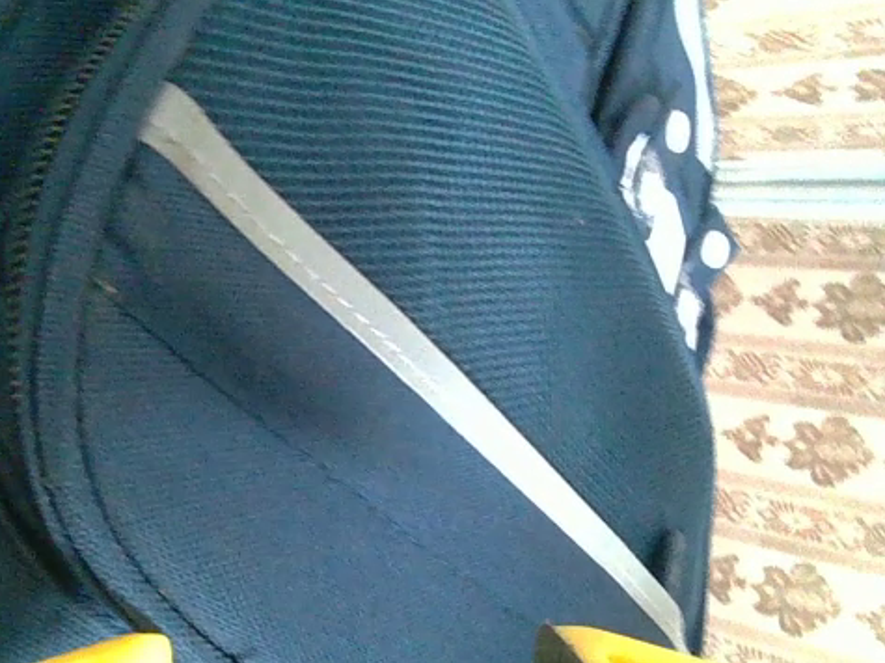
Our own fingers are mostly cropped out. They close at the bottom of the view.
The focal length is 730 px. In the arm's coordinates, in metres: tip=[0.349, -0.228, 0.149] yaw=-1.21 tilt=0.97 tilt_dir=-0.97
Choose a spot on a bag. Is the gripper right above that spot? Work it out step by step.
Bag: pixel (239, 302)
Going straight down, the gripper lands at: (238, 612)
Offset right in the image ≈ 0.007 m
Offset up in the image ≈ 0.044 m
Image right, in the arm's axes = (cos(yaw), sin(yaw)) = (cos(-1.21), sin(-1.21)) = (0.353, -0.936)
Image up, in the arm's axes = (-sin(yaw), cos(yaw)) = (0.936, 0.353)
Move = offset right × image right + offset up × image up = 0.007 × (0.353, -0.936) + 0.044 × (0.936, 0.353) = (0.044, 0.009) m
Goal = tip + move = (0.349, -0.228) + (0.044, 0.009) = (0.393, -0.219) m
Distance to move = √(0.044² + 0.009²) = 0.045 m
Lined up (within 0.02 m)? 0.045 ≥ 0.02, so no
